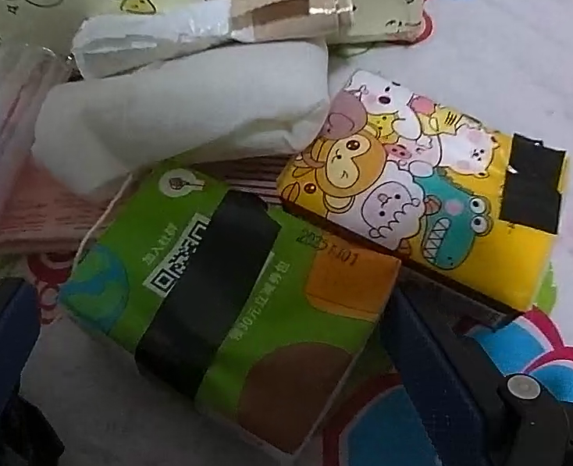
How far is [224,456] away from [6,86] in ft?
0.478

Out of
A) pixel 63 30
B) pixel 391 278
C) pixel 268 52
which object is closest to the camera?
pixel 391 278

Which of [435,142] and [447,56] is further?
[447,56]

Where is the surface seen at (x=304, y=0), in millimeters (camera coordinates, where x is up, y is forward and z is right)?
(71, 136, 7)

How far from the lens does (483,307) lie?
0.373 ft

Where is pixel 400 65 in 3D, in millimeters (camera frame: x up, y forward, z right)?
(64, 178, 46)

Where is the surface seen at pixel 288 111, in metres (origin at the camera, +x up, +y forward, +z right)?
(0.031, 0.119, 0.001)

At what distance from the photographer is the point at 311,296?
111 mm

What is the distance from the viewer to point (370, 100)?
13.8 cm

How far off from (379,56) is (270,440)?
14.7 centimetres

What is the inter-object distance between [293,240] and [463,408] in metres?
0.058

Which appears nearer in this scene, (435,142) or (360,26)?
(435,142)

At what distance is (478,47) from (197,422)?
17.3 centimetres

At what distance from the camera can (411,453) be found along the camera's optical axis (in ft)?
0.369

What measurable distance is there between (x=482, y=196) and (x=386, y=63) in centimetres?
8.4

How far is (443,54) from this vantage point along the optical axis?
179 millimetres

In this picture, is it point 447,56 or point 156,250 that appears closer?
point 156,250

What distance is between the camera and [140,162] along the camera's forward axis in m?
0.125

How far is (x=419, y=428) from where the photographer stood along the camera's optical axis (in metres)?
0.116

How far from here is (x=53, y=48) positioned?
16.7 centimetres

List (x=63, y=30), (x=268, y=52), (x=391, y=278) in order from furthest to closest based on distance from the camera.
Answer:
(x=63, y=30), (x=268, y=52), (x=391, y=278)

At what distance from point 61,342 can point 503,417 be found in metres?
0.121

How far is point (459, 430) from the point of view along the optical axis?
7.9 cm
